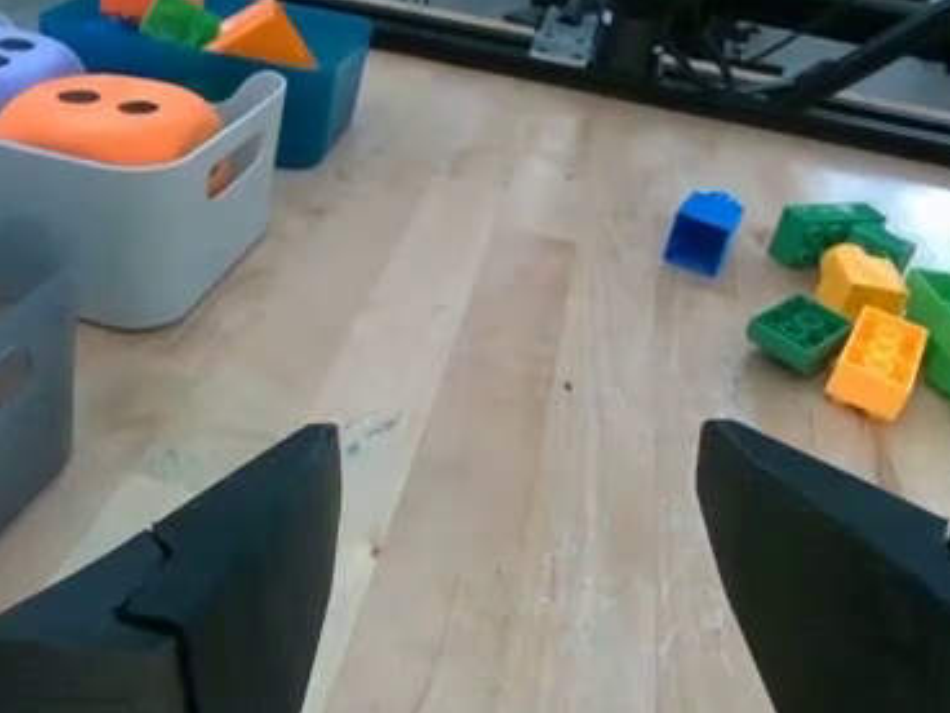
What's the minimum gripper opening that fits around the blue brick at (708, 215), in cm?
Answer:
3.5cm, roughly.
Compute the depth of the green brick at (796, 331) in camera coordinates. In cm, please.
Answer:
41.0cm from the camera.
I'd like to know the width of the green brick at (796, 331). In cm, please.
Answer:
I'd put it at 3.7cm.
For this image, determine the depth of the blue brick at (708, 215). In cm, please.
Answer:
Estimated at 47.9cm.
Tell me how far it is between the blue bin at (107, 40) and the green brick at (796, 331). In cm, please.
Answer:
~41.5cm
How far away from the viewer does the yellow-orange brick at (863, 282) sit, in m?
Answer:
Depth: 0.431m.
